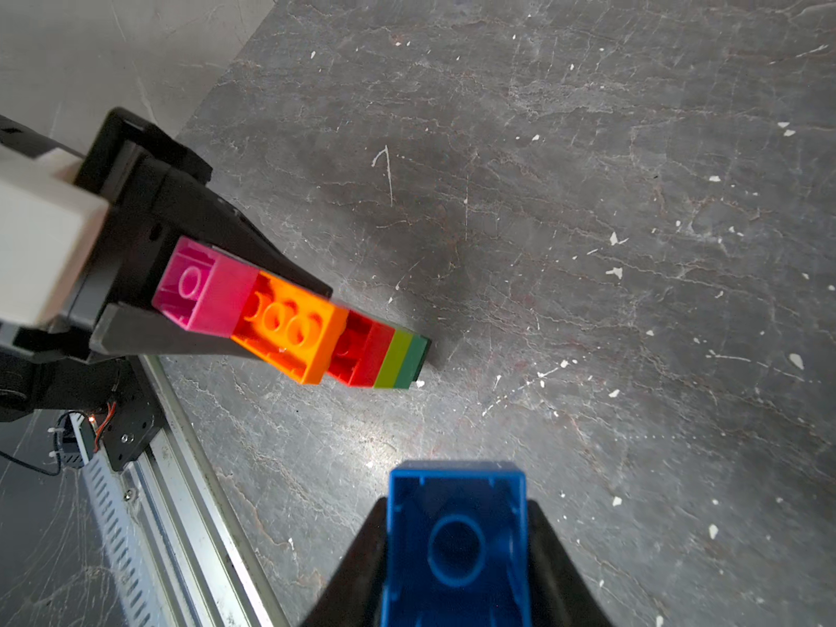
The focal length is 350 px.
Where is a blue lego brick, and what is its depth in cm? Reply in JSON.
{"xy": [457, 543], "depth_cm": 8.3}
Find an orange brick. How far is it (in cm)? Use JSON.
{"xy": [290, 325], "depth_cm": 15.2}
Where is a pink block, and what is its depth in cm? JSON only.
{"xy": [207, 283], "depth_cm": 14.9}
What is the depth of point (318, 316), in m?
0.150
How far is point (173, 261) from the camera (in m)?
0.154
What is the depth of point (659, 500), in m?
0.216
